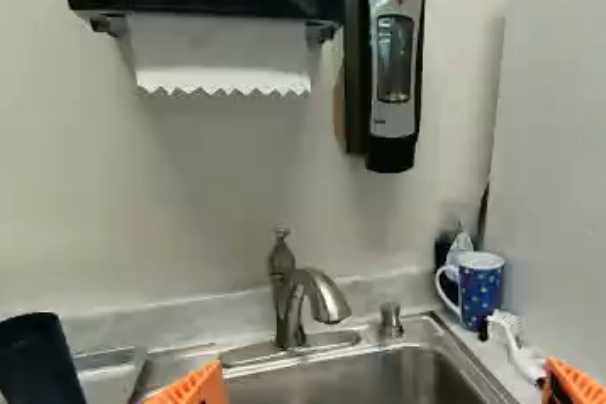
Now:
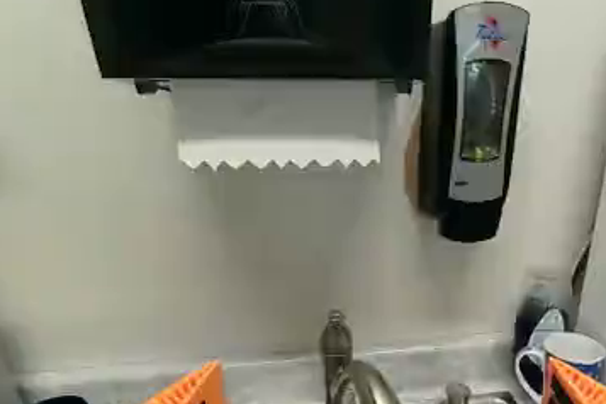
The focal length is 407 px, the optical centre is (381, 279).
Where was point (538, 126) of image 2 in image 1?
[442, 78]
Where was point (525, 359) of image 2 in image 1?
[443, 274]
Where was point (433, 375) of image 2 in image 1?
[369, 302]
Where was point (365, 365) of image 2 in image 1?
[311, 270]
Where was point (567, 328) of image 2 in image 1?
[476, 248]
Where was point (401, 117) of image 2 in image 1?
[327, 65]
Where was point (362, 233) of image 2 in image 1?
[299, 173]
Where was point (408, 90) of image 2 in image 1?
[331, 37]
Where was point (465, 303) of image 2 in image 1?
[393, 236]
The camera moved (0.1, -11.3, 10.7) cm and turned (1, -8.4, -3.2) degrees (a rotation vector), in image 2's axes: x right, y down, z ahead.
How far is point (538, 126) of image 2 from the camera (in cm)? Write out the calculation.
Same point in image 1: (442, 78)
Lens distortion: small
With the camera's turn undone = (442, 78) rotated by (-1, 8.4, 3.2) degrees = (515, 85)
Parallax in y = 85 - 126 = -41 px
Pixels from centre = 85 - 279 = -194 px
Depth = (focal length · move down - pixels from centre · move ahead) / parallax = (407 · (-11.3) - (-194) · 10.7) / (-41) = (-4599.1 - (-2075.8)) / (-41) = -2523.3 / (-41) = 61.5 cm
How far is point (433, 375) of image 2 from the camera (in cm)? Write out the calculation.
Same point in image 1: (369, 302)
Lens distortion: small
With the camera's turn undone = (369, 302) rotated by (-1, 8.4, 3.2) degrees = (427, 310)
Parallax in y = 310 - 375 = -65 px
Pixels from centre = 310 - 279 = 31 px
Depth = (focal length · move down - pixels from centre · move ahead) / parallax = (407 · (-11.3) - 31 · 10.7) / (-65) = (-4599.1 - 331.7) / (-65) = -4930.8 / (-65) = 75.9 cm
